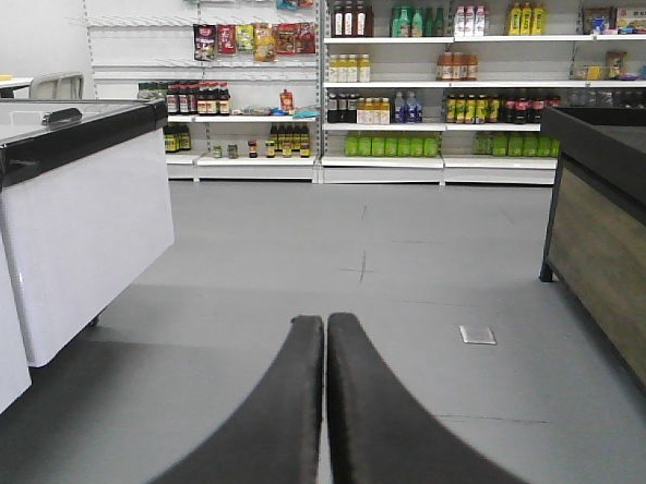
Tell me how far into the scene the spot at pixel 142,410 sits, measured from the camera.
The spot at pixel 142,410 sits about 160.2 cm away.
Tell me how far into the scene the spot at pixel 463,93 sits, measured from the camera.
The spot at pixel 463,93 sits about 392.6 cm away.
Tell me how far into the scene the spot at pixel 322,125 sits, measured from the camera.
The spot at pixel 322,125 sits about 392.5 cm away.
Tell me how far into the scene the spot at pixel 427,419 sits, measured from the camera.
The spot at pixel 427,419 sits about 7.8 cm away.
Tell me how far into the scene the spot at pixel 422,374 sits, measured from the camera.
The spot at pixel 422,374 sits about 175.0 cm away.
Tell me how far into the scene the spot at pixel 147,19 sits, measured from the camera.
The spot at pixel 147,19 sits about 404.0 cm away.
